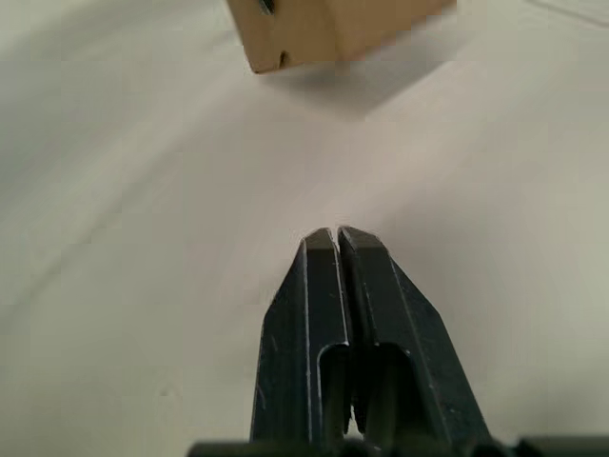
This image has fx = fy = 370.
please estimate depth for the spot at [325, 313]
63 mm.
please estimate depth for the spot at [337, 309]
64 mm.
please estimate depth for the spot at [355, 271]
72 mm.
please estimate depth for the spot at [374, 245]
79 mm.
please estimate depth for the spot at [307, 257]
75 mm.
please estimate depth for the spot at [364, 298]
66 mm.
